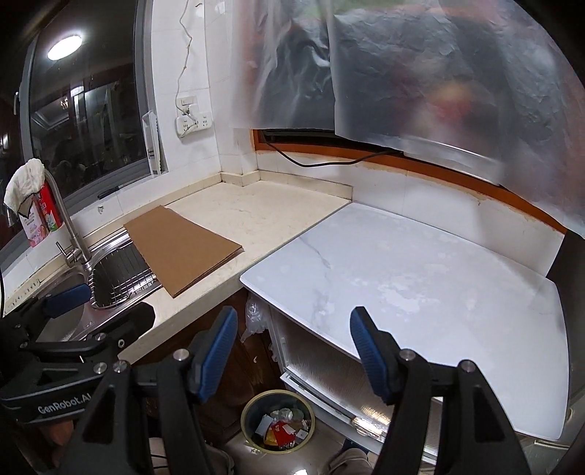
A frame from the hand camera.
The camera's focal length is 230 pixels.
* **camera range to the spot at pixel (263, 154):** 29.3 in.
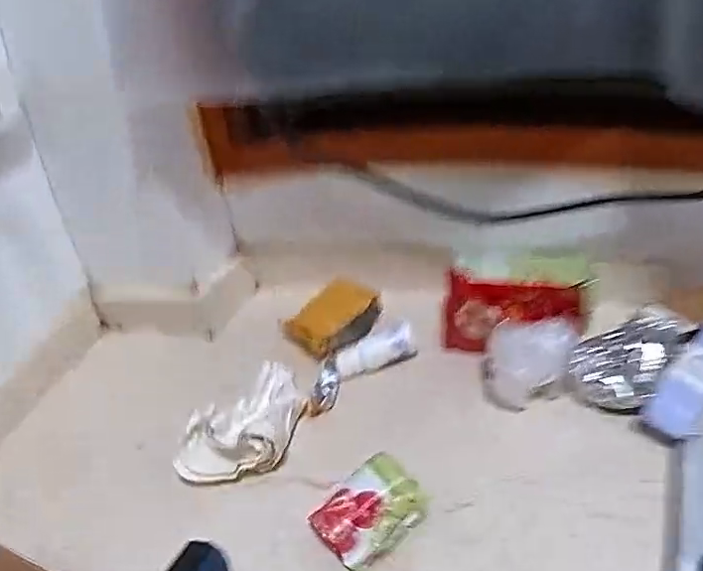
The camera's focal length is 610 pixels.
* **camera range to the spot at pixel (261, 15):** 14.3 in.
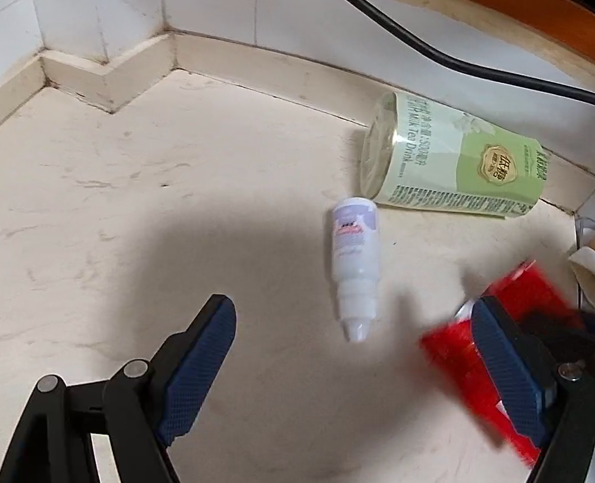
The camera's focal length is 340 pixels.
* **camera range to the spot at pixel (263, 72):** 10.2 in.
